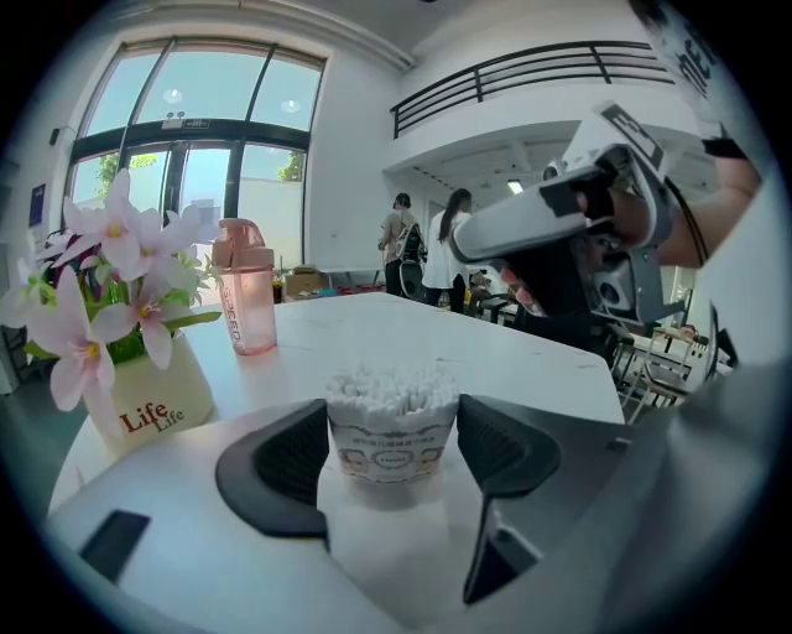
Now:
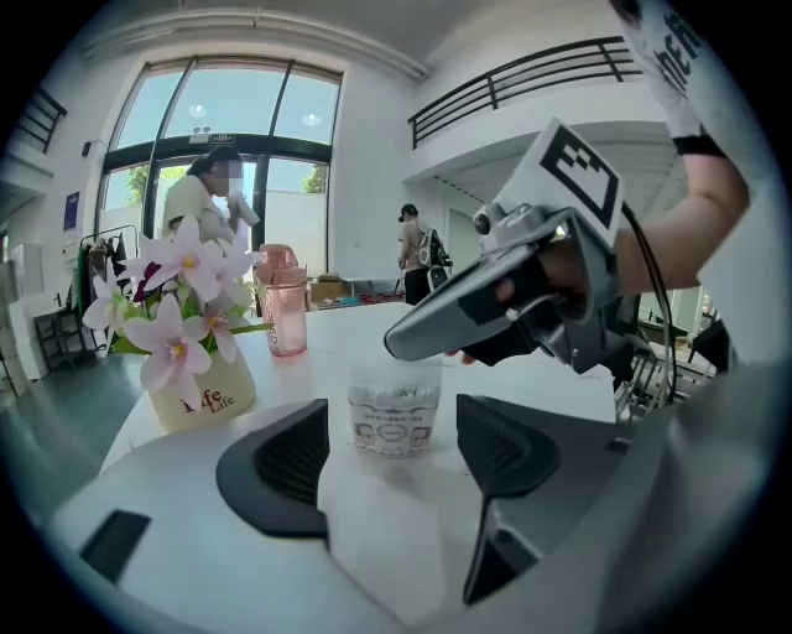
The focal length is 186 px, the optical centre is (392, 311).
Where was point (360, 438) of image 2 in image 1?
[347, 467]
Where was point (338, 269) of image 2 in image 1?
[315, 260]
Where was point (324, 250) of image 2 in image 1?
[300, 241]
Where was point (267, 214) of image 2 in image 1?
[241, 203]
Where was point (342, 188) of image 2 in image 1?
[320, 177]
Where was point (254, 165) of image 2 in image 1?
[228, 151]
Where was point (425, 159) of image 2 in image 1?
[406, 148]
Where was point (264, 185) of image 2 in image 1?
[238, 172]
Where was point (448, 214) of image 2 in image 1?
[428, 207]
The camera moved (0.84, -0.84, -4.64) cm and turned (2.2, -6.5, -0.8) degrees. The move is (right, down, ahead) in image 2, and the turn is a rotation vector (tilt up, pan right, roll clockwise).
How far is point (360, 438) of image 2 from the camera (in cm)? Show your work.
Same point in image 1: (347, 467)
Lens distortion: too large to triangulate
Estimated depth ≈ 13.9 cm
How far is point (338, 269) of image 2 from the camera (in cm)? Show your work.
Same point in image 1: (315, 260)
Lens distortion: small
Corrected for the turn = (315, 260) rotated by (-2.2, 6.5, 0.8) degrees = (340, 269)
Disparity in x = 340 − 338 = 2 px, too small to triangulate
Estimated depth ≈ 257.9 cm
